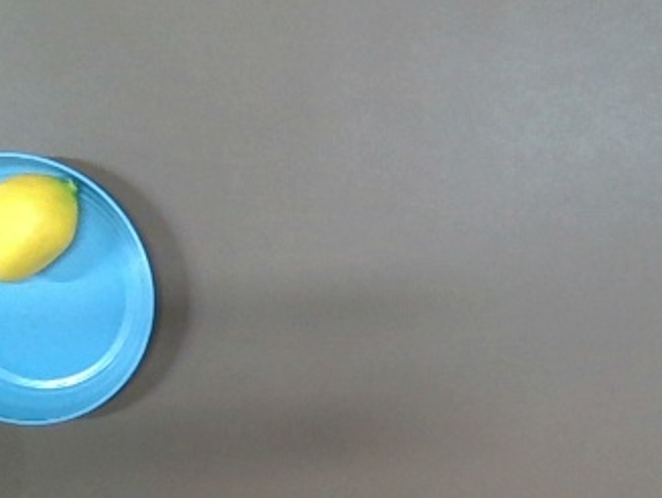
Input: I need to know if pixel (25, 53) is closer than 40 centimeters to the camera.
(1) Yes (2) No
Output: 2
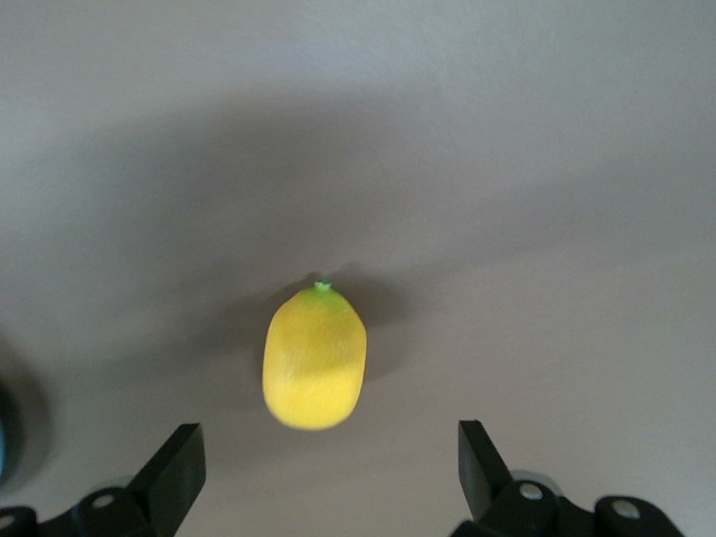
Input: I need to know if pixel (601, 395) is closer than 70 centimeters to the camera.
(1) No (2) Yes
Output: 2
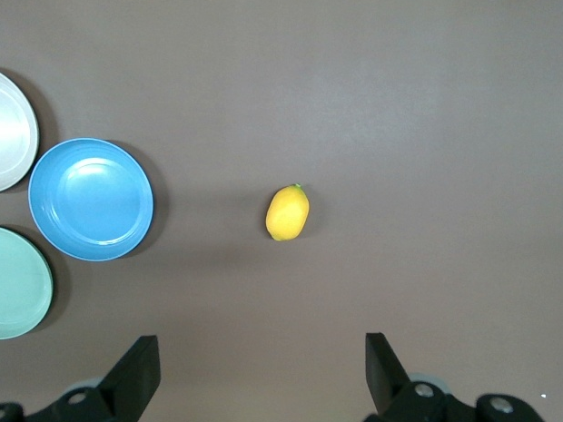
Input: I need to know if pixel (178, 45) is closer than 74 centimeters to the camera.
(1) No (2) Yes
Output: 2
